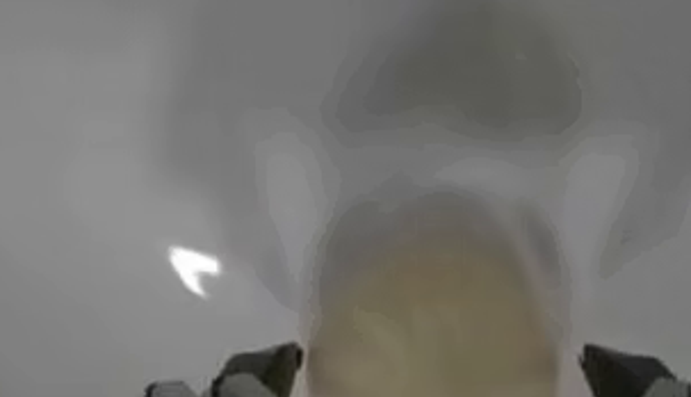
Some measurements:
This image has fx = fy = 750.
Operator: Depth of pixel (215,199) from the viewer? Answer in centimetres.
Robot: That's 24.4 centimetres.
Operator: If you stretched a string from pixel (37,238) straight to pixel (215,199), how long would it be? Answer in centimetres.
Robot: I'd say 5.4 centimetres.
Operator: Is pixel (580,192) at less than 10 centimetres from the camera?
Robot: no
